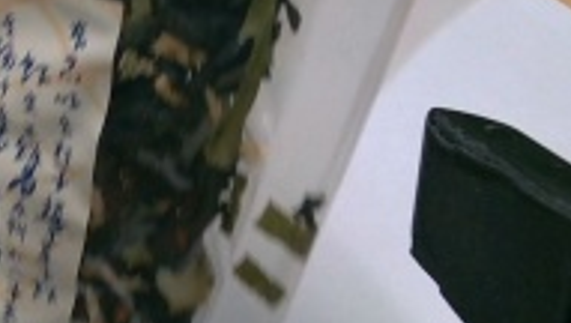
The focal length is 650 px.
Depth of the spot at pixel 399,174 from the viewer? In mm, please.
322
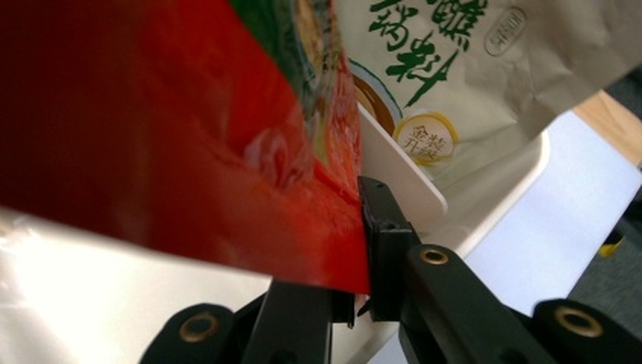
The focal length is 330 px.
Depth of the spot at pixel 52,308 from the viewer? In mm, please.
153
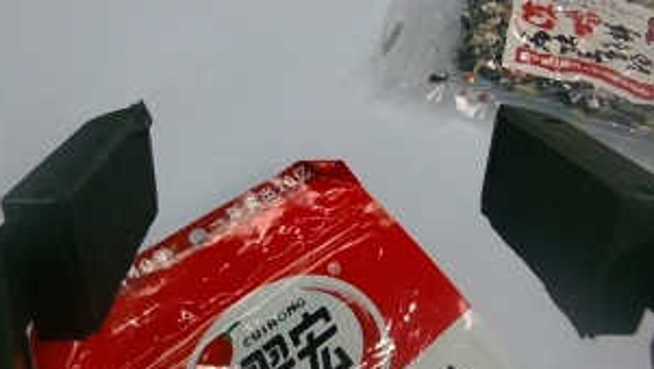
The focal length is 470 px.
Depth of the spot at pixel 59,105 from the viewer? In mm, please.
248
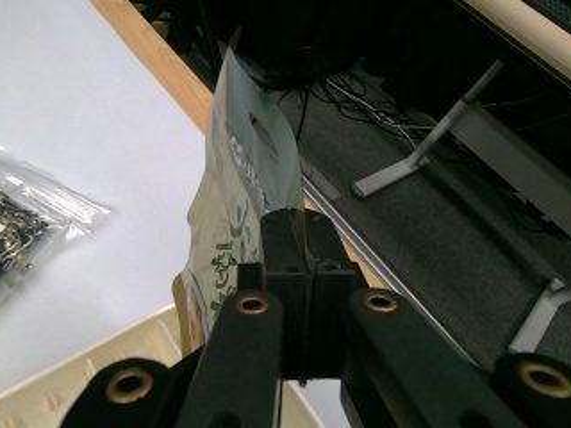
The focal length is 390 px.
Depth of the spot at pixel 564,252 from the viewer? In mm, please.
1907
